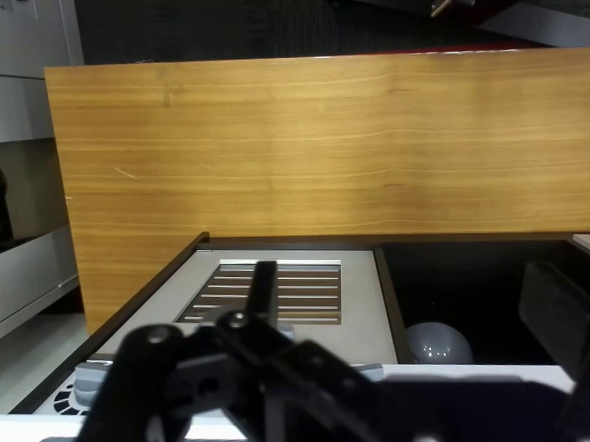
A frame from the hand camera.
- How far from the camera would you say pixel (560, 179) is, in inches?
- The estimated depth of pixel (560, 179) from the camera is 27.9 in.
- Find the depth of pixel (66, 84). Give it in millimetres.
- The range from the camera to pixel (66, 84) is 783 mm.
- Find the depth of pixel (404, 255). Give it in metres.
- The range from the camera to pixel (404, 255) is 0.715 m.
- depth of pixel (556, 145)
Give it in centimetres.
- Along the camera's viewing axis, pixel (556, 145) is 69.8 cm out.
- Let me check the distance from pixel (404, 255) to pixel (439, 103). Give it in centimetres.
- The distance of pixel (404, 255) from pixel (439, 103) is about 24.8 cm.
